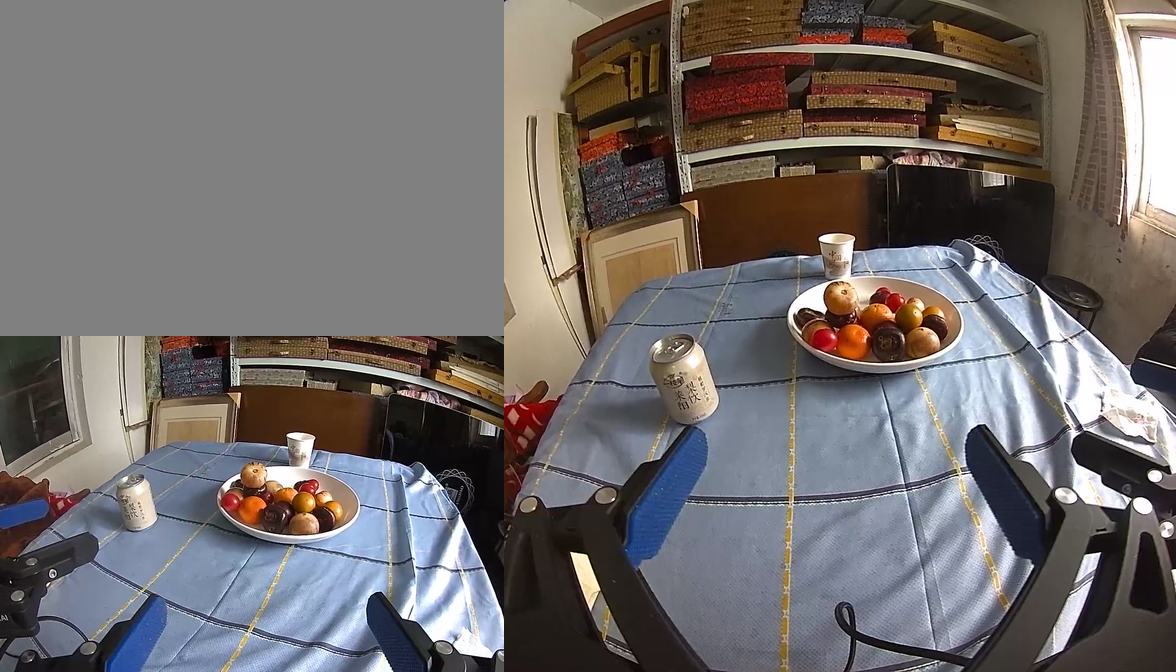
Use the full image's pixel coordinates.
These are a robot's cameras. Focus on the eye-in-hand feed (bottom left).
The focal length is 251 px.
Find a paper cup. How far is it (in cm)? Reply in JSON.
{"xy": [300, 449], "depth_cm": 60.2}
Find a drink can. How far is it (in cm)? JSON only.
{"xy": [136, 503], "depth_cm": 38.2}
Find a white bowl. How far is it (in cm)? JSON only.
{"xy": [348, 492], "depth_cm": 47.2}
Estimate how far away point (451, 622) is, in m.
0.25
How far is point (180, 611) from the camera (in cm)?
28.3
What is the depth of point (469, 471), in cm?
104.8
